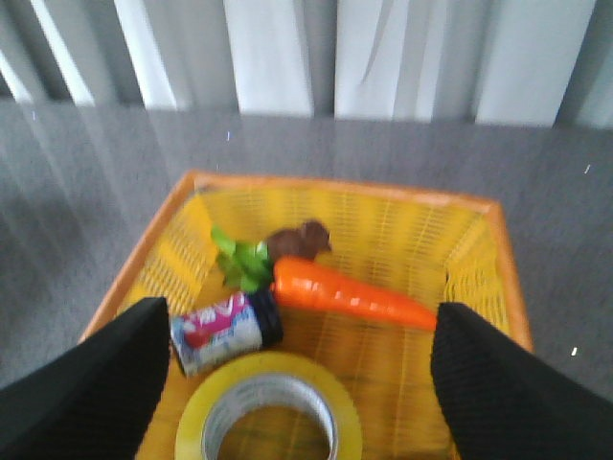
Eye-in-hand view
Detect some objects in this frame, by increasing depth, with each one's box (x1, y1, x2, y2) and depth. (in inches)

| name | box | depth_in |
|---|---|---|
| yellow tape roll | [175, 352, 362, 460] | 12.3 |
| orange toy carrot | [273, 257, 436, 331] | 14.4 |
| brown plush toy | [264, 219, 331, 263] | 16.1 |
| yellow plastic bin | [83, 172, 532, 460] | 17.2 |
| white curtain | [0, 0, 613, 128] | 21.7 |

